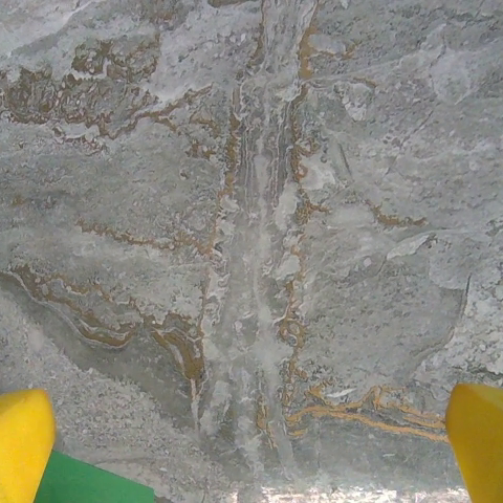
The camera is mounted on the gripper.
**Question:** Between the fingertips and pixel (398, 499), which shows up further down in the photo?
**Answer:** pixel (398, 499)

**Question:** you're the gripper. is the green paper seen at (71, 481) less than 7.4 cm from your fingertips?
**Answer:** no

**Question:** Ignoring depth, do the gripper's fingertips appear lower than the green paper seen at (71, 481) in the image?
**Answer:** no

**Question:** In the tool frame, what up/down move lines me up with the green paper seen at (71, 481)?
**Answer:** down 12.5 cm

